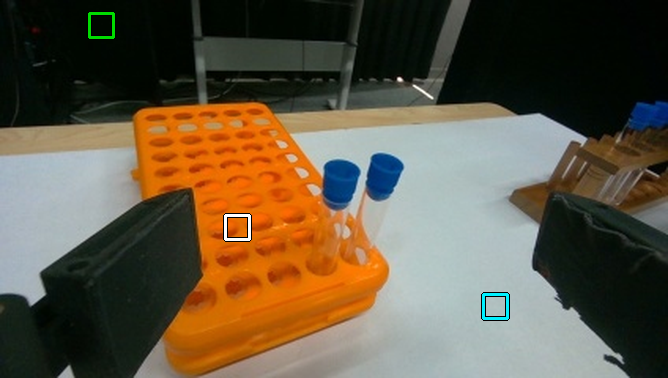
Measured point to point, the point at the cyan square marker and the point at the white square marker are 19.3 cm apart.
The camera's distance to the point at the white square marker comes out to 21.1 cm.
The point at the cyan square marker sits 25.1 cm from the camera.
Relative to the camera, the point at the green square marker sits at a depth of 141.9 cm.
